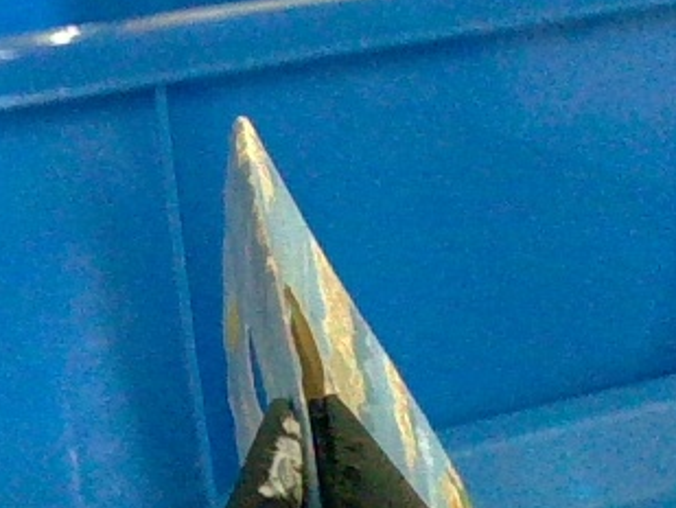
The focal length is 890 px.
what depth is the spot at column 31, row 154 at
Answer in a sentence. Answer: Measured from the camera, the spot at column 31, row 154 is 22.3 cm away.
distance the spot at column 182, row 410 and the spot at column 613, row 174
Answer in a sentence. Answer: In the real scene, the spot at column 182, row 410 and the spot at column 613, row 174 are separated by 15.4 cm, point to point.
what is distance of the spot at column 499, row 185 to the camera
Answer in a sentence. Answer: The camera sees the spot at column 499, row 185 at a depth of 27.6 cm.
camera distance: the spot at column 607, row 506 less than the spot at column 206, row 154? Answer: no
What is the distance between the camera and the spot at column 182, row 410? Answer in a sentence. Answer: The distance from the camera to the spot at column 182, row 410 comes out to 27.7 cm.
What's the range from the camera to the spot at column 613, row 174? Answer in a sentence. Answer: Seen from the camera, the spot at column 613, row 174 lies at a depth of 28.8 cm.
Checking: how far is the spot at column 639, row 191 from my camera right now? Answer in a sentence. Answer: The camera depth at the spot at column 639, row 191 is 29.5 cm.
How long would a straight line from the spot at column 206, row 154 to the spot at column 639, row 191 be? Answer in a sentence. Answer: The estimated distance from the spot at column 639, row 191 to the spot at column 206, row 154 is 14.3 cm.
